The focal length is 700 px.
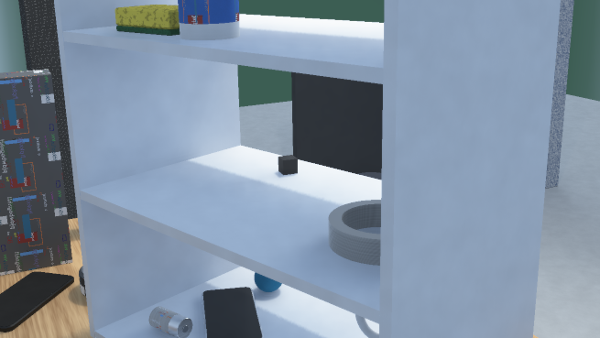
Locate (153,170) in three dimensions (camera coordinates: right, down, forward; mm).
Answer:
(-184, 2, 874)

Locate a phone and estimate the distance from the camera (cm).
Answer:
(18, 301), 94.1 cm

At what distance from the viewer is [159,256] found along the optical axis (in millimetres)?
914

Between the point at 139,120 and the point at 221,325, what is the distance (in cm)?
26.9

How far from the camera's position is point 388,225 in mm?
501

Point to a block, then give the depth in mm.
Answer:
(288, 165), 846 mm

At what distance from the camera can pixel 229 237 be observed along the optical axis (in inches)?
26.18

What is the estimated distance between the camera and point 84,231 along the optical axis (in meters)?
0.822

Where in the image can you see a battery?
[170, 322]

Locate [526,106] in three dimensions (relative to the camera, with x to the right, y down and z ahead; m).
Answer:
(0.201, -0.055, 0.622)

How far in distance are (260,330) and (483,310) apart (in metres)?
0.303

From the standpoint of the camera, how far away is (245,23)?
0.797 m

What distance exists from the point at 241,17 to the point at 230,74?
100mm

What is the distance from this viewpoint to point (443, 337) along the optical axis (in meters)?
0.587

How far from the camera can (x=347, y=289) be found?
0.560 meters

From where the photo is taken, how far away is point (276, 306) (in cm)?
91.4
